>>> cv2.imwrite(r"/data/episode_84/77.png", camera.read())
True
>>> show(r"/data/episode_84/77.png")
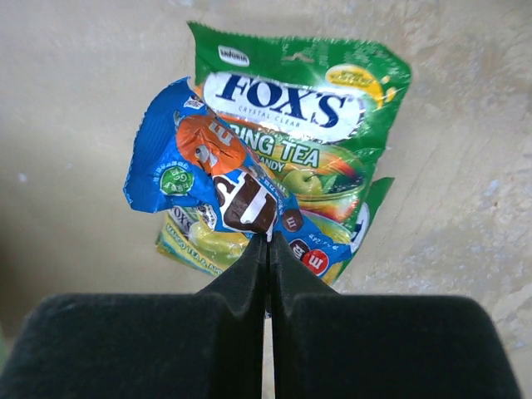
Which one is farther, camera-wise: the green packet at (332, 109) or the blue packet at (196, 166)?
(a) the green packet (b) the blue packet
a
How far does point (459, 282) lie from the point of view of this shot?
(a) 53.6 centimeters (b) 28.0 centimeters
b
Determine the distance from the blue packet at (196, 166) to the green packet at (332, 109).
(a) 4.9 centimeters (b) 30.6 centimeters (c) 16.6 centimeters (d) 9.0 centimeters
d
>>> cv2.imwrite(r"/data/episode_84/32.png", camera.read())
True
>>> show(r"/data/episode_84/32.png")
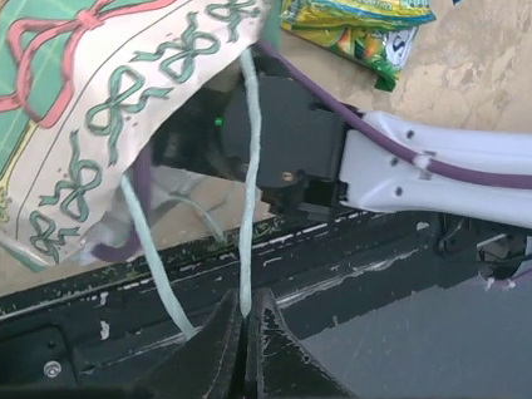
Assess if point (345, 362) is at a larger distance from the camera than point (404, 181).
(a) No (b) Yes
b
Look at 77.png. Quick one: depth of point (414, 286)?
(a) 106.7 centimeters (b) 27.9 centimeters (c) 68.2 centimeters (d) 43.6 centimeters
b
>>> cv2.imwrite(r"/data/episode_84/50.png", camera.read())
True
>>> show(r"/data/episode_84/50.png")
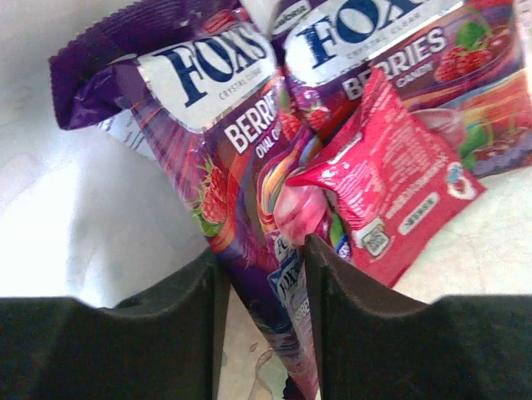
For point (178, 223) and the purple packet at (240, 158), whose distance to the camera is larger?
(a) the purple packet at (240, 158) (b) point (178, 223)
b
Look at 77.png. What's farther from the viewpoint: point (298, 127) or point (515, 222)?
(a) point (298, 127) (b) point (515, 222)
b
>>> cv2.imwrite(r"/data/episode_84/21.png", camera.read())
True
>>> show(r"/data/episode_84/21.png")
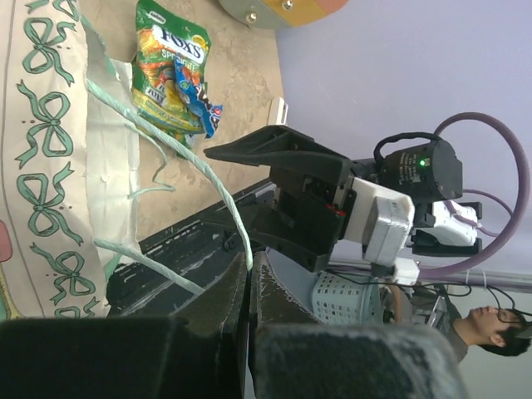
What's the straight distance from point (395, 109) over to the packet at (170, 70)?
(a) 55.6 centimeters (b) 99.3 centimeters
a
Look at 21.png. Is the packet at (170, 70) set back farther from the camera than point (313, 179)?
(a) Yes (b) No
a
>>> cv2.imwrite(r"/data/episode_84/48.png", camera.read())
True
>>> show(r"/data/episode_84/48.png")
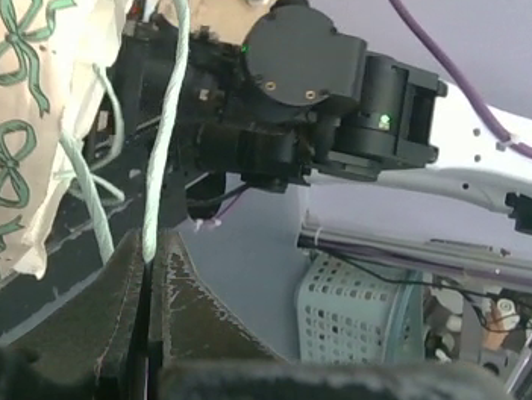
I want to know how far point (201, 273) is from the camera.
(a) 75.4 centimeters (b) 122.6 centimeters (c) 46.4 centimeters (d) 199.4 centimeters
a
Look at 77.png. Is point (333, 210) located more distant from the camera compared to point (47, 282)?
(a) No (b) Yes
a
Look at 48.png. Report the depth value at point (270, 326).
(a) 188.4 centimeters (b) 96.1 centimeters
b
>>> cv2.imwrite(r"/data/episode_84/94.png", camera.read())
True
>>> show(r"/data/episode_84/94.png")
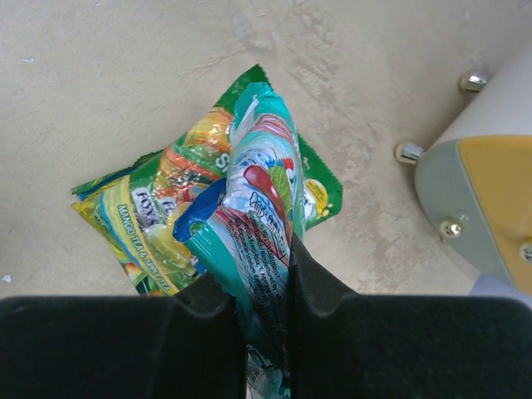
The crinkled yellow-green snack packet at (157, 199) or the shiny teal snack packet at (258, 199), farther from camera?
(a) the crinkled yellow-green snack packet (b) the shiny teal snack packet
a
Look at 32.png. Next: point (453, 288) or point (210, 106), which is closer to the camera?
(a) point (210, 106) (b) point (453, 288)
a
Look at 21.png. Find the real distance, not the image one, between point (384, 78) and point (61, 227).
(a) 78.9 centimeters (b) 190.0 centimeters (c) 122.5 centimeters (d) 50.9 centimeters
a
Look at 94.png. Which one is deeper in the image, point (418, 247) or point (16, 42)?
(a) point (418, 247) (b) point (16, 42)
a
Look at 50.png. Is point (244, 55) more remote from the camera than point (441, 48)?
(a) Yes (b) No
b
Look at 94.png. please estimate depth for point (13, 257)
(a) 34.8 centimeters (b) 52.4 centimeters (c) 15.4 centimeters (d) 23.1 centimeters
d
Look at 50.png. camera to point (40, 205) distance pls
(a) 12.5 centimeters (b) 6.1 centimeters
a
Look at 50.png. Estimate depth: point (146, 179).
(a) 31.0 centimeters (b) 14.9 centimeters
b
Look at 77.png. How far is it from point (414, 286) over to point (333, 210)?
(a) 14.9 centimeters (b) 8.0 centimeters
a
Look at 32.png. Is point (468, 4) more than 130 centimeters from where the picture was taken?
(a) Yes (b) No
b
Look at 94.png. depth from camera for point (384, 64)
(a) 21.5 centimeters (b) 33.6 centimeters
b
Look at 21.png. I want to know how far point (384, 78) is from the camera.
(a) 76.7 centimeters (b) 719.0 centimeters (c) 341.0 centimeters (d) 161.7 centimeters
a
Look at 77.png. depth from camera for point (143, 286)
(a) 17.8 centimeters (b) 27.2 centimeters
b
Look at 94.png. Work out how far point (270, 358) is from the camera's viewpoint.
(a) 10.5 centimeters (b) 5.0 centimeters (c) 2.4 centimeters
a
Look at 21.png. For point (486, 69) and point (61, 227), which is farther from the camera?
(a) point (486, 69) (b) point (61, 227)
a
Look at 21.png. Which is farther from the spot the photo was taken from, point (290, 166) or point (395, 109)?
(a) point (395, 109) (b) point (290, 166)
a
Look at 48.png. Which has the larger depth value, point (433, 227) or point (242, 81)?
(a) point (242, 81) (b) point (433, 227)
b
